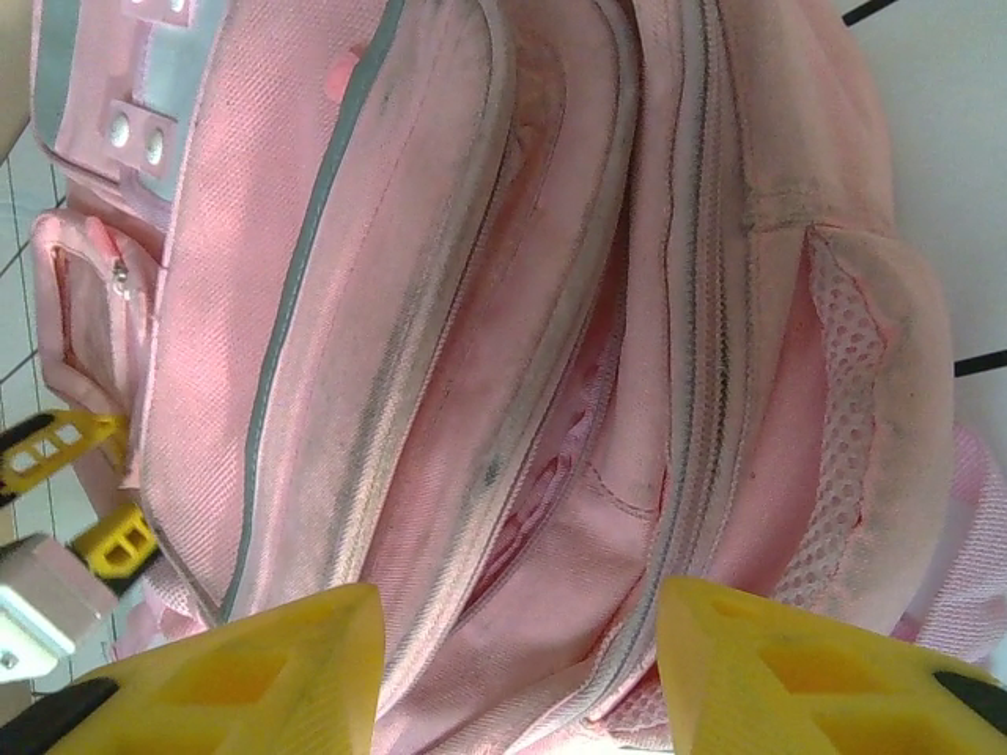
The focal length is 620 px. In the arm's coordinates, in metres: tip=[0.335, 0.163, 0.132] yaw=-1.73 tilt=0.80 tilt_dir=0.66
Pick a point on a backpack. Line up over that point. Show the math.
Backpack: at (474, 236)
Spot straight below the gripper: (652, 552)
Offset right in the image ≈ -0.031 m
Offset up in the image ≈ 0.070 m
Image right, in the arm's axes = (cos(yaw), sin(yaw)) = (cos(-1.73), sin(-1.73)) = (-0.159, -0.987)
Image up, in the arm's axes = (-sin(yaw), cos(yaw)) = (0.987, -0.159)
Move = offset right · image right + offset up · image up = -0.031 · (-0.159, -0.987) + 0.070 · (0.987, -0.159) = (0.074, 0.019) m
Goal = tip + move = (0.335, 0.163) + (0.074, 0.019) = (0.409, 0.182) m
Length of the move = √(0.074² + 0.019²) = 0.076 m
Lined up to begin with (within 0.02 m)? 0.076 ≥ 0.02, so no
